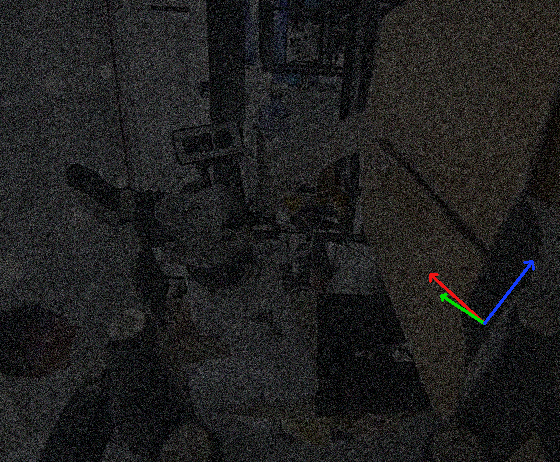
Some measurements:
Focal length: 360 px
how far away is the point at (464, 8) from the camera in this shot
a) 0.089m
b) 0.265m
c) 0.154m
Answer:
c) 0.154m
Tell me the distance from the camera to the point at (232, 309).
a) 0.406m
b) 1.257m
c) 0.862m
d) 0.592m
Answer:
a) 0.406m
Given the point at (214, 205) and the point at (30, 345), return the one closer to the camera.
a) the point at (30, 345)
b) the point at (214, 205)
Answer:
b) the point at (214, 205)
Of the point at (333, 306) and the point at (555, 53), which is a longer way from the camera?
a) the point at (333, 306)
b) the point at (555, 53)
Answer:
a) the point at (333, 306)
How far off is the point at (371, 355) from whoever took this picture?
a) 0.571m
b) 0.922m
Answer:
b) 0.922m
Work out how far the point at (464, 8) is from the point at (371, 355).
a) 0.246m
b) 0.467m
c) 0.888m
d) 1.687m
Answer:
c) 0.888m
